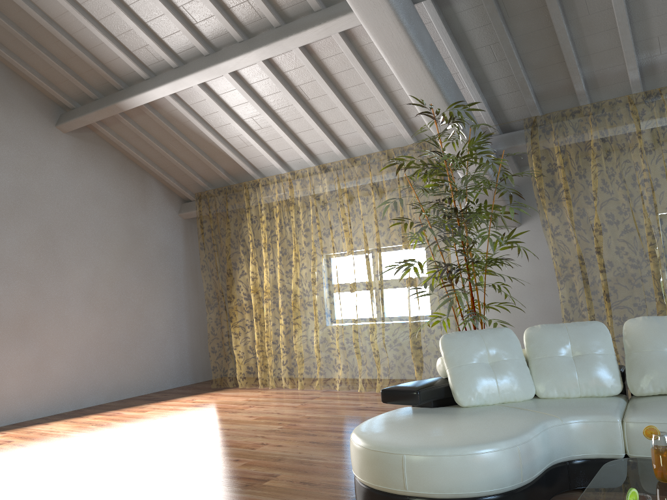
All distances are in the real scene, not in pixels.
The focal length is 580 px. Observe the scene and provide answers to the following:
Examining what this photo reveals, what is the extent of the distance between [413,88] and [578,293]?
6845 millimetres

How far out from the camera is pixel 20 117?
6.34 metres

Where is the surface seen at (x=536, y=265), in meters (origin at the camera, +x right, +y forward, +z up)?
(2.16, 6.15, -0.16)

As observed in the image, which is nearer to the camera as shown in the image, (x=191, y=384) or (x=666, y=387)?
(x=666, y=387)

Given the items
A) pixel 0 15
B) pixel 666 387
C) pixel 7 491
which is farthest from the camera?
pixel 0 15

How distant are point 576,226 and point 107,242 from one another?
861 cm

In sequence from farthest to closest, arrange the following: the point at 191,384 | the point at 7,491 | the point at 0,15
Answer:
the point at 191,384 > the point at 0,15 > the point at 7,491

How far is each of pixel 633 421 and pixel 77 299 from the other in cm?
590

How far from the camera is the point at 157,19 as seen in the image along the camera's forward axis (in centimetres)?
529

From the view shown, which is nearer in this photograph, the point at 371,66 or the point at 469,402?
the point at 469,402

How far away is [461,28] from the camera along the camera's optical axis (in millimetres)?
4792

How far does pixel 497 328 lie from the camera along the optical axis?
11.2ft

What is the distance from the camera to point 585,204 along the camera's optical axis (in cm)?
1117

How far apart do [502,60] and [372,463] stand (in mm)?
3789

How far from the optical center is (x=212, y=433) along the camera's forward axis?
4.77m

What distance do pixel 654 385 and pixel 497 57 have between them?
122 inches

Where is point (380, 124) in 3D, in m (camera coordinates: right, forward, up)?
(0.49, 6.04, 1.32)

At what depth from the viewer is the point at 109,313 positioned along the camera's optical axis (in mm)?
7012

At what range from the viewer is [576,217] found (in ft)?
37.0

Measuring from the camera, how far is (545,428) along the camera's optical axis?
8.91ft

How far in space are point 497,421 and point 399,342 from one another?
1128 cm

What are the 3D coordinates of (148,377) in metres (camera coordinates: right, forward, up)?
(-2.36, 7.39, -1.63)

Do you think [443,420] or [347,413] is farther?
[347,413]
